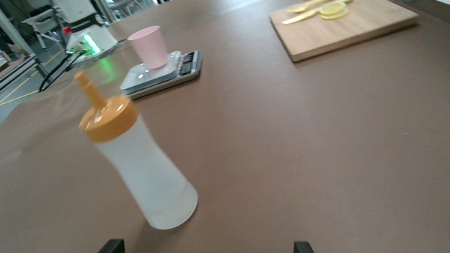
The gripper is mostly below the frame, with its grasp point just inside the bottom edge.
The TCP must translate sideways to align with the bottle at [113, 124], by 92 mm left.
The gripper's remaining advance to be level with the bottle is 100 mm.
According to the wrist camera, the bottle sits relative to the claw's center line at 65 mm up.
